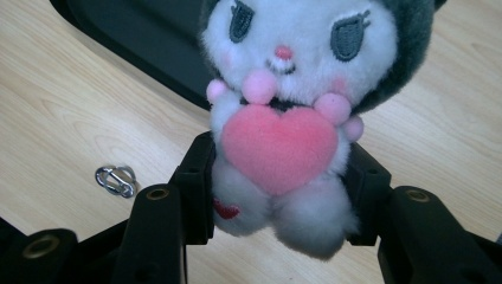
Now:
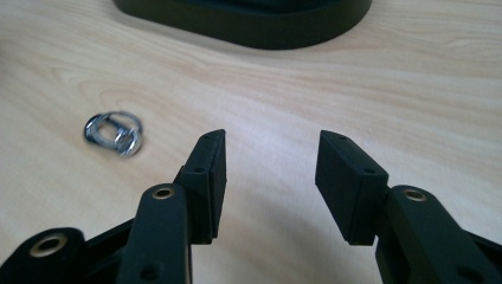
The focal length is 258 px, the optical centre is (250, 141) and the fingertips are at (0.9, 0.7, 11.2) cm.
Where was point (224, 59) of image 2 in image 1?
[185, 118]
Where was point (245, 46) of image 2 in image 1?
[200, 107]
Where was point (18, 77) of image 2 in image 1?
[13, 104]
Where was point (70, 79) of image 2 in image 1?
[64, 117]
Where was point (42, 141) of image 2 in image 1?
[66, 175]
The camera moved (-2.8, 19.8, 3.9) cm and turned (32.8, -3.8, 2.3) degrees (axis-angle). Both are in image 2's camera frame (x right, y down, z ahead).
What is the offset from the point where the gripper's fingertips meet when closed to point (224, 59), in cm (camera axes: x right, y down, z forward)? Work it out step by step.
In image 1: (185, 118)
Lens distortion: small
Without the rotation = (185, 118) rotated by (-32.8, 3.8, -2.3) degrees = (199, 278)
Disparity in y = 278 - 59 = 219 px
Pixels from centre = 278 - 141 = 137 px
Depth = (focal length * move down - pixels from centre * move ahead) / disparity = (258 * 19.8 - 137 * 3.9) / 219 = (5108.4 - 534.3) / 219 = 4574.1 / 219 = 20.9 cm
Right of the camera = (x - centre x) * depth / focal length = (224 - 250) * 20.9 / 258 = -2.1 cm
Down from the camera = (y - centre y) * depth / focal length = (59 - 141) * 20.9 / 258 = -6.6 cm
Offset = (right, down, depth) - fingertips = (-2.1, -6.6, 20.9) - (0.9, 0.7, 11.2) = (-3.0, -7.3, 9.7) cm
Is that point where the fingertips would close? no
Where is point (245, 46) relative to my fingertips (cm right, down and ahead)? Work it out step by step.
In image 1: (200, 107)
Lens distortion: small
Without the rotation = (200, 107) rotated by (-32.8, 3.8, -2.3) degrees = (216, 264)
Disparity in y = 264 - 46 = 218 px
Pixels from centre = 264 - 141 = 123 px
Depth = (focal length * move down - pixels from centre * move ahead) / disparity = (258 * 19.8 - 123 * 3.9) / 218 = (5108.4 - 479.7) / 218 = 4628.7 / 218 = 21.2 cm
Right of the camera = (x - centre x) * depth / focal length = (245 - 250) * 21.2 / 258 = -0.4 cm
Down from the camera = (y - centre y) * depth / focal length = (46 - 141) * 21.2 / 258 = -7.8 cm
Offset = (right, down, depth) - fingertips = (-0.4, -7.8, 21.2) - (0.9, 0.7, 11.2) = (-1.3, -8.5, 10.0) cm
Is that point where the fingertips would close? no
